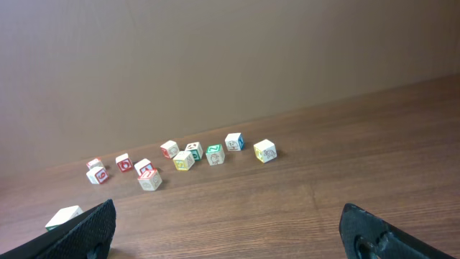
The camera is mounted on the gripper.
Q1. Which way would a fan aimed from the pale wooden cube at [184, 161] at the small pale cube at [264, 147] push the air, right or left as seen by the camera?
A1. right

Q2. If x increases rightward in the image, is the image x of the small pale cube at [264, 147] minus the image x of the pale wooden cube at [184, 161] negative or positive?
A2. positive

